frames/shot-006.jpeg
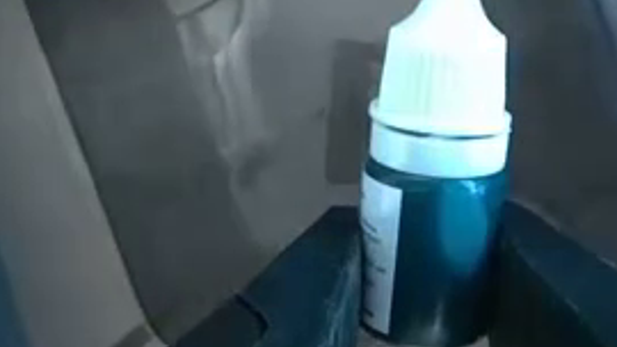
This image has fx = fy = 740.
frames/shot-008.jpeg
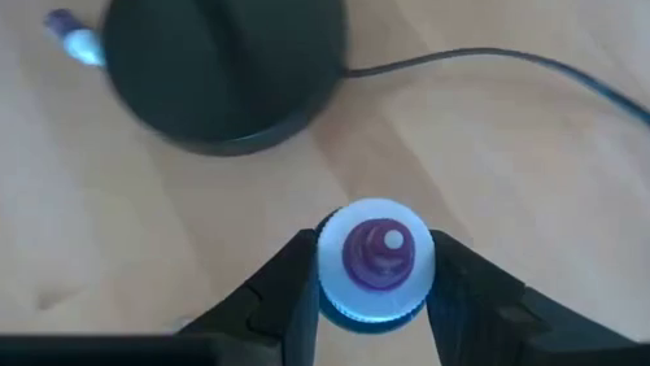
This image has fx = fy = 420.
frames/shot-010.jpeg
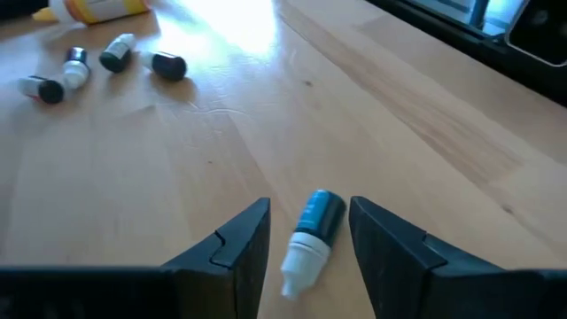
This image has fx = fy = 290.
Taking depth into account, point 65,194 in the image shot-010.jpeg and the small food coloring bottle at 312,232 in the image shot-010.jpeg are sixteen centimetres apart.
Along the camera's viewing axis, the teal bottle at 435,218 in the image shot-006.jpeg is nine centimetres out.
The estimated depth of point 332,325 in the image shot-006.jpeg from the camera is seven centimetres.
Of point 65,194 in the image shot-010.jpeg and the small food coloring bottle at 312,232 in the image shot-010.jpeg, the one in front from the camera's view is the small food coloring bottle at 312,232 in the image shot-010.jpeg.
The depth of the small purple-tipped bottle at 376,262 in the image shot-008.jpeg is nine centimetres.
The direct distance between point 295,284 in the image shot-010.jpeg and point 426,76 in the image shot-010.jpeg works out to eighteen centimetres.
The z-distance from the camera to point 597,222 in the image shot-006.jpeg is fourteen centimetres.
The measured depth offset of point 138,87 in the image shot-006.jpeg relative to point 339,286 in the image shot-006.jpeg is nine centimetres.
